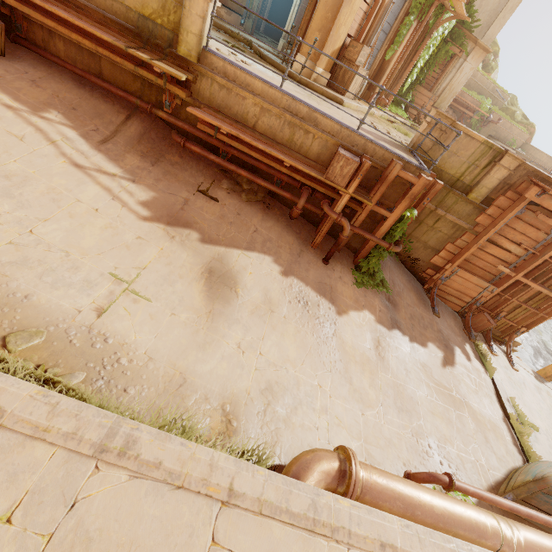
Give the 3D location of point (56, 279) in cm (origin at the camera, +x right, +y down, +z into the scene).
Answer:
(-322, 6, 404)

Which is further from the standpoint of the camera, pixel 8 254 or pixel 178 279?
pixel 178 279

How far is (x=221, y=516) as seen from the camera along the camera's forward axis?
7.72 ft

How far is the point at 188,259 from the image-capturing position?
18.4 ft

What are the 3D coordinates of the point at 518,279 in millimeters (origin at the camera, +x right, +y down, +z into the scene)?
(8735, 140, 9930)

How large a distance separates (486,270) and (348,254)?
564 centimetres

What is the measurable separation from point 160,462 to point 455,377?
827 cm

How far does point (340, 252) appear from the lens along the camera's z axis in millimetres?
8172

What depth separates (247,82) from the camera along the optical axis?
6.30 metres

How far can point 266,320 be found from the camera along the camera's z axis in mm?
5723

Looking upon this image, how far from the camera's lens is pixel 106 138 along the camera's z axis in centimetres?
627

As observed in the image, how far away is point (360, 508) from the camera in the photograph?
2.81 metres

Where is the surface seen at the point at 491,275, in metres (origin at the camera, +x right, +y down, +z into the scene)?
(7.78, -0.02, 9.98)

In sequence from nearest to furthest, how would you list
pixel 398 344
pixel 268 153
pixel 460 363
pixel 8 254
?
1. pixel 8 254
2. pixel 268 153
3. pixel 398 344
4. pixel 460 363

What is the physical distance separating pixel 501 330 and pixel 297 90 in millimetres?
12110

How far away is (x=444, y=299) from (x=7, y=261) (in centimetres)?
1235

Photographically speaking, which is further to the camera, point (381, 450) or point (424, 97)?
point (424, 97)

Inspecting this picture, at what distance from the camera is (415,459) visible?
5484mm

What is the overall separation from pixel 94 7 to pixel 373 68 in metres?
11.1

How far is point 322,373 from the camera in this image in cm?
567

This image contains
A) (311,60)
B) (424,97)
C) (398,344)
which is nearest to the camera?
(398,344)

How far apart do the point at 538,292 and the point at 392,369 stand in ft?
25.7

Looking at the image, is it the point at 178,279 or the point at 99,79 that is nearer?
the point at 178,279
